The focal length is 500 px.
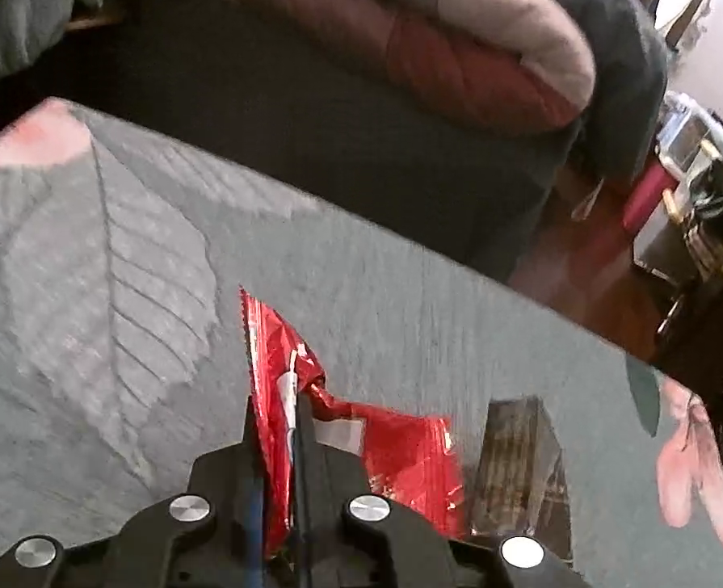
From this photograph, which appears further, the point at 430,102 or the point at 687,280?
the point at 687,280

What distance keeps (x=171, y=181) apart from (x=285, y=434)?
190mm

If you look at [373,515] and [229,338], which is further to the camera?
[229,338]

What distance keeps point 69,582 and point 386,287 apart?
21.8 centimetres

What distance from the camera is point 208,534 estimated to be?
0.234 ft

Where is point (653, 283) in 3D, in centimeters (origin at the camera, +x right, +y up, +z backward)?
(128.3, 3.6, -188.4)

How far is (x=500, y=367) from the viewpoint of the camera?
0.263 m

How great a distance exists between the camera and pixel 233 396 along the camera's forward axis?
180 mm

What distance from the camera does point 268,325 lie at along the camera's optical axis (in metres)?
0.122

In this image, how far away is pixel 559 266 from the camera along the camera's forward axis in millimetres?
1608

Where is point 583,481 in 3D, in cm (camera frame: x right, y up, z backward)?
(12.4, -10.0, -23.6)

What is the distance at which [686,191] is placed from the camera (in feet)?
5.722

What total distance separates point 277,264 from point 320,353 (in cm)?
5.2

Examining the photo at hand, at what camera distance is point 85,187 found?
0.212m

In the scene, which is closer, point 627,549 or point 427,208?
point 627,549

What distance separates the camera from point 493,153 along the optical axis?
486mm

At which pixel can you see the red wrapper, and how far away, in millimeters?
(388, 455), 128 millimeters

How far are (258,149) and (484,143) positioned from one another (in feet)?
0.897
